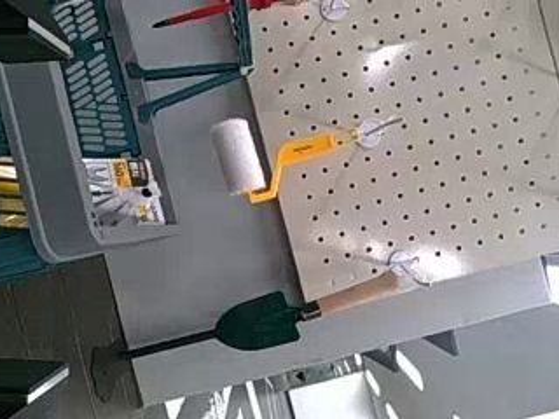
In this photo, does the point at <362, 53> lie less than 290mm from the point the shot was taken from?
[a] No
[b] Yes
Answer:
a
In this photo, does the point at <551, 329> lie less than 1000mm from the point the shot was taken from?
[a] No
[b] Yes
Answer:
a
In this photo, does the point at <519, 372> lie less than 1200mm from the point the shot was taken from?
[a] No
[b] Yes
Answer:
a
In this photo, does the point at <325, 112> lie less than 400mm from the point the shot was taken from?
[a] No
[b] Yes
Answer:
a
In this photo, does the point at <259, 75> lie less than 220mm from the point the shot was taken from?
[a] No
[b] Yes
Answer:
a
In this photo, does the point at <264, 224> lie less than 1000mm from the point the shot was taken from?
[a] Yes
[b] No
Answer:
a
